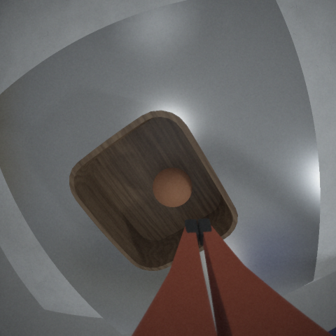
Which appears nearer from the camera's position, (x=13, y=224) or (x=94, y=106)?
(x=94, y=106)

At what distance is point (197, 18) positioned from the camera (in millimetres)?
169

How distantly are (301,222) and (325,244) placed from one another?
0.096 meters

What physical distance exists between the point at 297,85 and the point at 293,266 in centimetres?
28.8

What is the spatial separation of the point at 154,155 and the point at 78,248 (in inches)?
7.09

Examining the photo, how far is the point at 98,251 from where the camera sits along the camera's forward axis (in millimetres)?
252

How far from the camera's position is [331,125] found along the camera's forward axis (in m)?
0.195

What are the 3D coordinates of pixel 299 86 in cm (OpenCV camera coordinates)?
(15.4, -9.8, 18.4)

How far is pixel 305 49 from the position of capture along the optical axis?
0.558 ft

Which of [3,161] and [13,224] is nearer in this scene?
[3,161]

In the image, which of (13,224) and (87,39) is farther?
(13,224)

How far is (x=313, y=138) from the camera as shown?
0.201 metres

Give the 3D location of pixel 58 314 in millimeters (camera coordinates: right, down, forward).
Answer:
(-1440, 1832, 1754)

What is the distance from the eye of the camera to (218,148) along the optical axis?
0.209 metres

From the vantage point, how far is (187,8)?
166 millimetres

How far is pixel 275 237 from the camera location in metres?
0.242

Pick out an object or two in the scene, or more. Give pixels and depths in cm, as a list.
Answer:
- bin (131, 195): 22.3 cm
- ball (172, 187): 17.8 cm

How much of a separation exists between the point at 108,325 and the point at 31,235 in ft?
7.662
